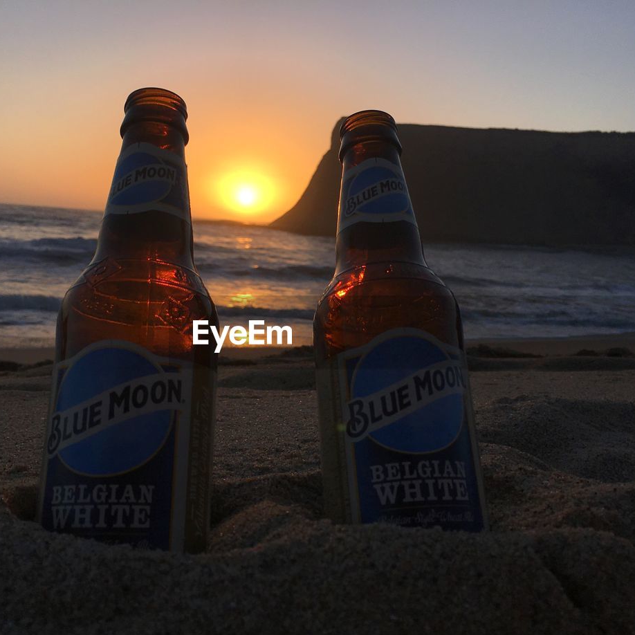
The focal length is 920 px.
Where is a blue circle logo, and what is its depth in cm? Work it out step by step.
Pixel: (109, 411)
Edge pixels: (77, 472), (140, 355)
Span in the image = √((140 - 77)² + (472 - 355)²) = 133 px
Actual span ≈ 5.1 cm
Distance from the camera = focal length · actual span / span in the image = 920 · 5.1 / 133 = 35.3 cm
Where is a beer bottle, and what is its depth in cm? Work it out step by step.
Pixel: (134, 357)
Edge pixels: (124, 541), (155, 88)
Span in the image = √((155 - 124)² + (541 - 88)²) = 454 px
Actual span ≈ 17.9 cm
Distance from the camera = focal length · actual span / span in the image = 920 · 17.9 / 454 = 36.3 cm
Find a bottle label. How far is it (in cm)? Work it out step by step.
Pixel: (118, 446)
Edge pixels: (117, 540), (120, 342)
Span in the image = √((120 - 117)² + (540 - 342)²) = 198 px
Actual span ≈ 7.6 cm
Distance from the camera = focal length · actual span / span in the image = 920 · 7.6 / 198 = 35.3 cm
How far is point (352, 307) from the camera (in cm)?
40.1
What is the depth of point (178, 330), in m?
0.38
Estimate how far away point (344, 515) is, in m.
0.36
